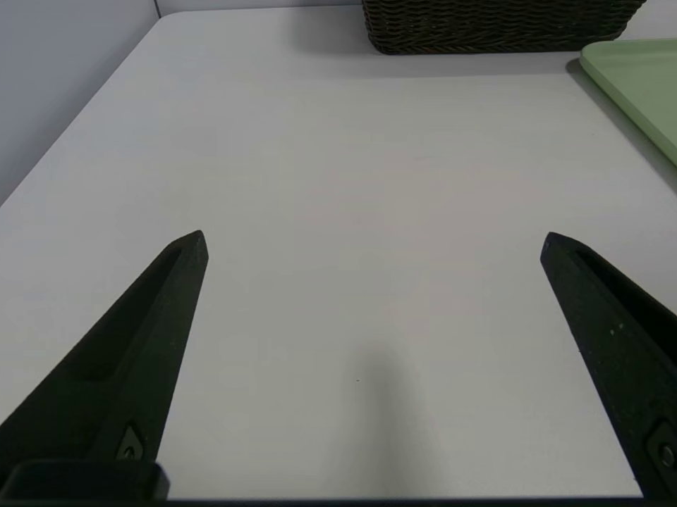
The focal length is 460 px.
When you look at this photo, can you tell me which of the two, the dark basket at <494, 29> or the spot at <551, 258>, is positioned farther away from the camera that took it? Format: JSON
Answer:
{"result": "dark basket at <494, 29>"}
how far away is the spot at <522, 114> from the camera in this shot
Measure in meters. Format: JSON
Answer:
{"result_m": 0.348}
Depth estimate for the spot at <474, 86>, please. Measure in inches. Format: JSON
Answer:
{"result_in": 15.1}
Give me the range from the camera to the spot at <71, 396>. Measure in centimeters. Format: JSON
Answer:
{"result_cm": 7.0}
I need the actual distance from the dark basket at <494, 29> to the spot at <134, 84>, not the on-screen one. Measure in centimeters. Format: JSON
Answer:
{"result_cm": 33.4}
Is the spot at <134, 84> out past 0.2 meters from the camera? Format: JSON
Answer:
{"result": true}
